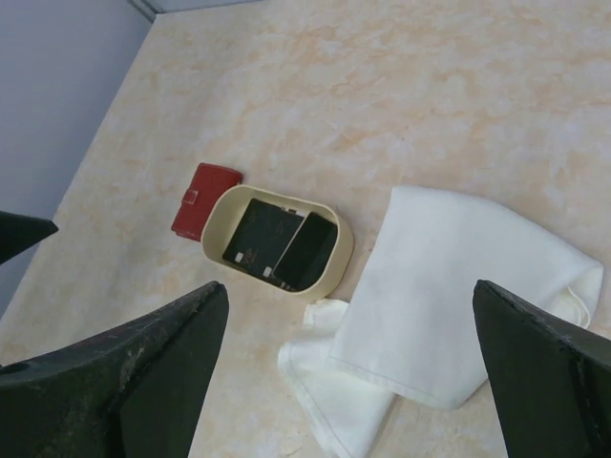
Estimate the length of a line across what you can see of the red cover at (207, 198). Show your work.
True span ≈ 10.6 cm
Opposite edges: (187, 237), (223, 167)
Span in the image = √((223 - 187)² + (237 - 167)²) = 79 px
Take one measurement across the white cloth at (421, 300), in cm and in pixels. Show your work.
True span ≈ 27.8 cm
Opposite edges: (291, 382), (539, 226)
Span in the image = √((539 - 291)² + (382 - 226)²) = 293 px
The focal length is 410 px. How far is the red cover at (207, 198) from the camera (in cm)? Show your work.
Distance from the camera = focal length × true span / span in the image = 410 × 10.6 / 79 = 55.0 cm
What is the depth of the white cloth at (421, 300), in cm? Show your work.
Distance from the camera = focal length × true span / span in the image = 410 × 27.8 / 293 = 38.9 cm
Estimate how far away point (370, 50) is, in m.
0.553
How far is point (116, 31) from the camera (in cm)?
81.6
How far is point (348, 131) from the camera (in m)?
0.520
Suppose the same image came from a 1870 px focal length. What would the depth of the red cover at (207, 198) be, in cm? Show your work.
Distance from the camera = focal length × true span / span in the image = 1870 × 10.6 / 79 = 250.9 cm
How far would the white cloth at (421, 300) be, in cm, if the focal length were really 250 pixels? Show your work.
Distance from the camera = focal length × true span / span in the image = 250 × 27.8 / 293 = 23.7 cm
